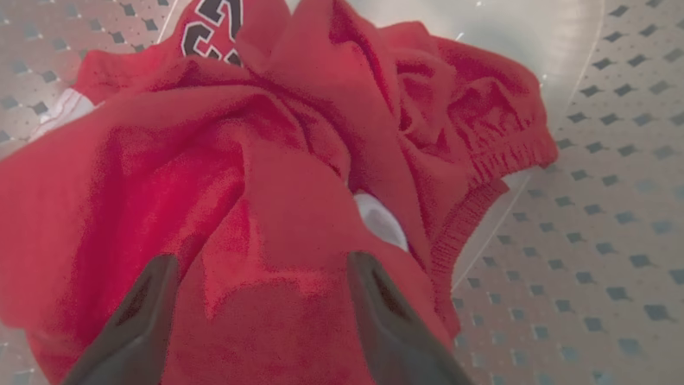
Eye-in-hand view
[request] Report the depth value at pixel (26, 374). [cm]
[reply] The distance between the lens and pixel (26, 374) is 13.6 cm.
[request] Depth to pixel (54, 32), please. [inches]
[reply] Pixel (54, 32) is at a depth of 6.6 in.
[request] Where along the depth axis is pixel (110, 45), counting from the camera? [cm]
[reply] In camera coordinates, pixel (110, 45) has a depth of 20.1 cm.
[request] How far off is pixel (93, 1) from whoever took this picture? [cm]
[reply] Pixel (93, 1) is at a depth of 18.4 cm.
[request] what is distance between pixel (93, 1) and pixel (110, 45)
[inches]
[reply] The actual distance between pixel (93, 1) and pixel (110, 45) is close to 0.9 in.
